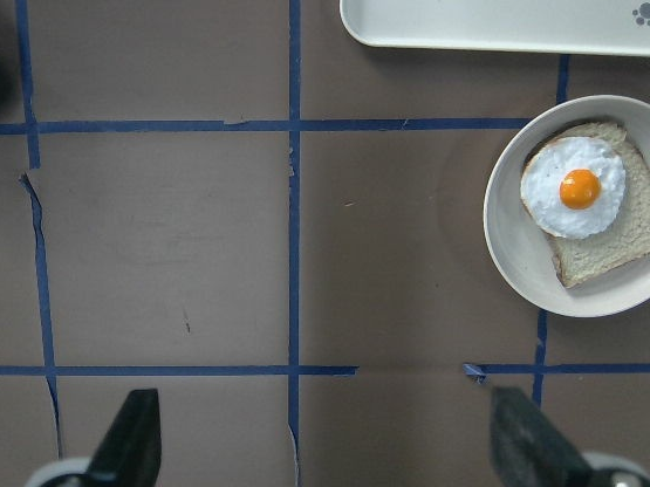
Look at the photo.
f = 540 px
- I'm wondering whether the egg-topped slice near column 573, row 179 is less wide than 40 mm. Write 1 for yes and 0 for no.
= 0
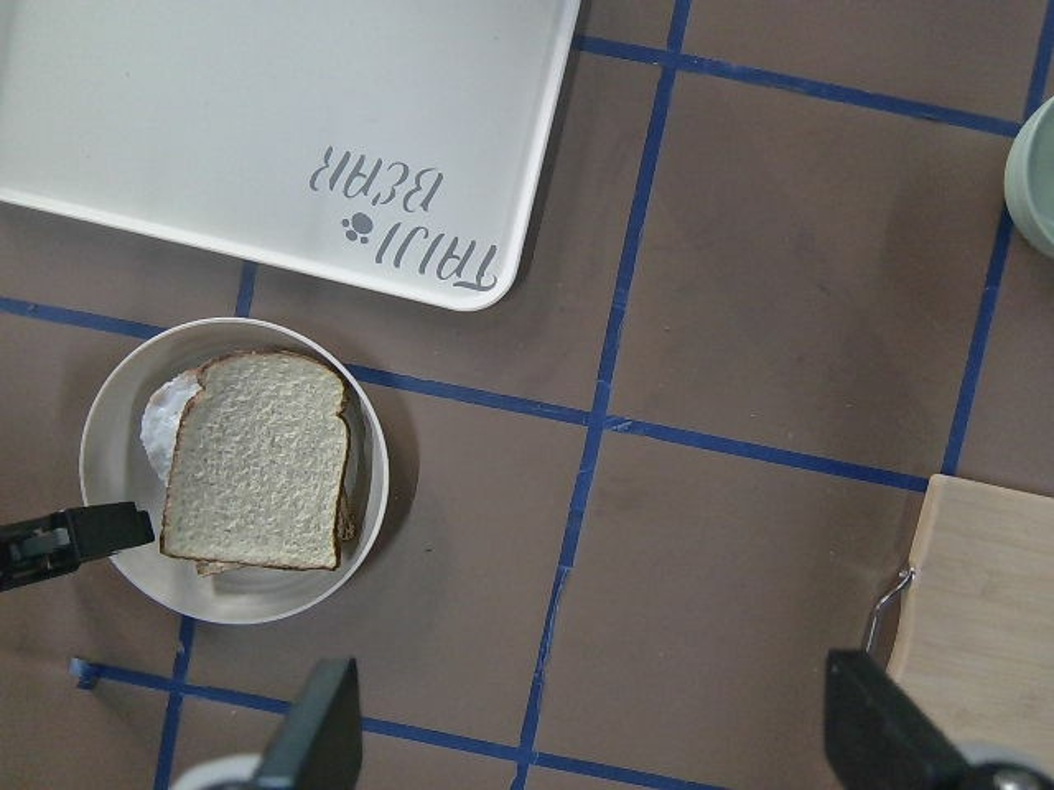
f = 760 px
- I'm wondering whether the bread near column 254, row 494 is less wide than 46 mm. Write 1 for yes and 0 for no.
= 0
